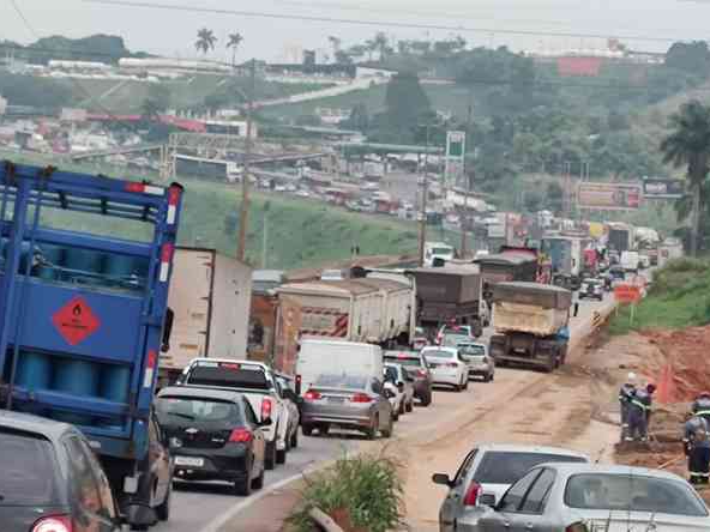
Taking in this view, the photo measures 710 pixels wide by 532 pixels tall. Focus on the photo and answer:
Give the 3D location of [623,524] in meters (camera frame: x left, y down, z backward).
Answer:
(-2.03, 1.96, -16.97)

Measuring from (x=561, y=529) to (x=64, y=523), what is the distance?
21.6ft

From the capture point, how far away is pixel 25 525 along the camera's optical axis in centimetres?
1131

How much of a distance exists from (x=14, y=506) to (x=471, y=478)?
37.2ft

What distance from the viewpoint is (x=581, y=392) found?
69.1 metres

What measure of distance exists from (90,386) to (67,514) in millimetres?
8076

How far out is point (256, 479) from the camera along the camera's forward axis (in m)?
29.1

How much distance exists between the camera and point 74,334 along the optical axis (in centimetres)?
1928

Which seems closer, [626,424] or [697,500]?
[697,500]

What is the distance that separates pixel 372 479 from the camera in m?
24.1

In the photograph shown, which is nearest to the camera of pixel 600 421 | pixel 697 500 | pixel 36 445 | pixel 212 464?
pixel 36 445

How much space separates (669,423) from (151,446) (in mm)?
32930

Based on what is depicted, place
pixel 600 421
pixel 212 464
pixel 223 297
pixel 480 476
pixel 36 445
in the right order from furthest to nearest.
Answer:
pixel 600 421 > pixel 223 297 > pixel 212 464 > pixel 480 476 > pixel 36 445

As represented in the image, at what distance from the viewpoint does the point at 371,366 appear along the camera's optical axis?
4422 cm

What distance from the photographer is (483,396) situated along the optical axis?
64.2m

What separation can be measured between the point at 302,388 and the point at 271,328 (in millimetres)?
10010

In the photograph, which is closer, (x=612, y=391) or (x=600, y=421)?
(x=600, y=421)

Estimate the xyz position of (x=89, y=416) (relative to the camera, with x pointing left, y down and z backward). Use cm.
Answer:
(229, 130, -1937)

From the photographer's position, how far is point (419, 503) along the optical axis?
31.3m

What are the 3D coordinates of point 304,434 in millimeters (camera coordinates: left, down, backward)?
(984, 3254, -43304)

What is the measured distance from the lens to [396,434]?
46.4 meters

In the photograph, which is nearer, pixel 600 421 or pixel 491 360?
pixel 600 421

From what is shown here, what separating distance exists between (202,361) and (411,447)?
817cm
